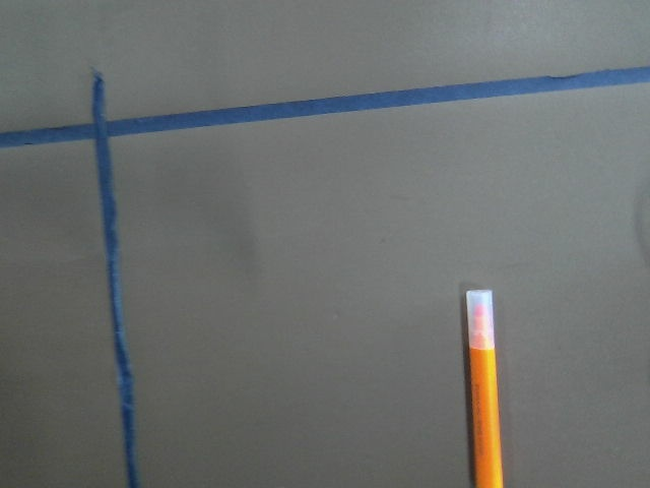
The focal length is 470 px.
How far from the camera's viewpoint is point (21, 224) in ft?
1.003

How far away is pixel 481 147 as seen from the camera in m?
0.305

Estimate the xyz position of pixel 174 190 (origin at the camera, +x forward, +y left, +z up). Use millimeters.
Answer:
(305, 98, 36)

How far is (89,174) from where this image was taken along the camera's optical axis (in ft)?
1.001

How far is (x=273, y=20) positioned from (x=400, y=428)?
0.276m

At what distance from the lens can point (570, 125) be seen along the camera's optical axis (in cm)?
30.5

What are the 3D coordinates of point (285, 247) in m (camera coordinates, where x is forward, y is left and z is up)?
(0.307, 0.026, -0.001)

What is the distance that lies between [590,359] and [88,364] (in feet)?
1.076

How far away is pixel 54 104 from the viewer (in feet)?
0.998

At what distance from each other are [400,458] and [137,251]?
218 millimetres

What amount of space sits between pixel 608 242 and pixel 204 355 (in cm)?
27.3

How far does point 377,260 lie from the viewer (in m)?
0.307

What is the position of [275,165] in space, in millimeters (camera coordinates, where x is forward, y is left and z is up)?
(305, 32, 53)

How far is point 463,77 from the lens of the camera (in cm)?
30.4

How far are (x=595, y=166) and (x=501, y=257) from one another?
0.085m

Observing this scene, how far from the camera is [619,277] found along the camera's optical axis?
30.7 cm

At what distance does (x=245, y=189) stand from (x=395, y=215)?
99 millimetres

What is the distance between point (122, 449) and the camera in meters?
0.309
